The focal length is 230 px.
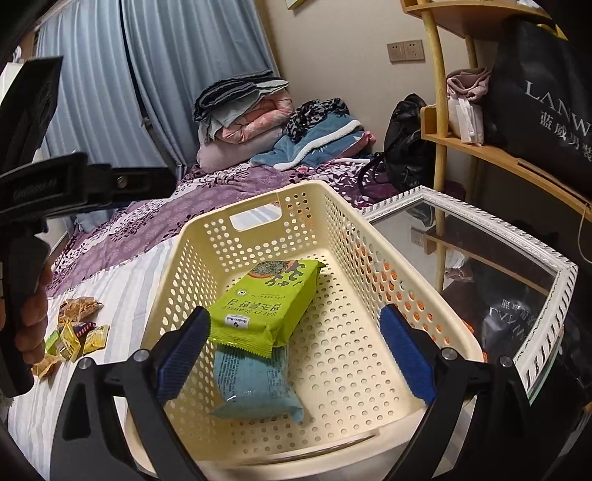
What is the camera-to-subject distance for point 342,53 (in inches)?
31.42

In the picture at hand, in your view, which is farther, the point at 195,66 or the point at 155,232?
the point at 195,66

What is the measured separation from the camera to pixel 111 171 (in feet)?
0.246

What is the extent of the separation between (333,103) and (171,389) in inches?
49.29

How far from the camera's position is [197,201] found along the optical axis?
94.3 centimetres

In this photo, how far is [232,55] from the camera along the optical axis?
1.183 m

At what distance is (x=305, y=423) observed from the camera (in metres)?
0.147

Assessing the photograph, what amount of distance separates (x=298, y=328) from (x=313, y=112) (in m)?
1.075

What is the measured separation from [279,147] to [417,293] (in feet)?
3.950

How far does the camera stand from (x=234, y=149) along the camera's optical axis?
1187mm

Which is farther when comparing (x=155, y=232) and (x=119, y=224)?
(x=119, y=224)

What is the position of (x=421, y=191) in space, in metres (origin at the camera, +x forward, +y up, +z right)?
(0.450, 0.120, 0.288)

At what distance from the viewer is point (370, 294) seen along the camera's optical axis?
195 millimetres

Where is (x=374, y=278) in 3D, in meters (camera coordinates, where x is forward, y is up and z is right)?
(0.180, -0.028, 0.066)

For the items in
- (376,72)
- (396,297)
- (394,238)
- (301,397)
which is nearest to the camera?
(396,297)

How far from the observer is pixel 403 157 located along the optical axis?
56.6 cm

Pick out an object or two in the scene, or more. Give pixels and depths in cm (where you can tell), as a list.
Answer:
- white-framed mirror [481, 255]
- blue packet [255, 385]: 14.9 cm
- green seaweed packet [266, 307]: 19.6 cm
- cream perforated basket [199, 252]: 28.6 cm

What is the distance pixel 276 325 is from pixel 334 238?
145 millimetres
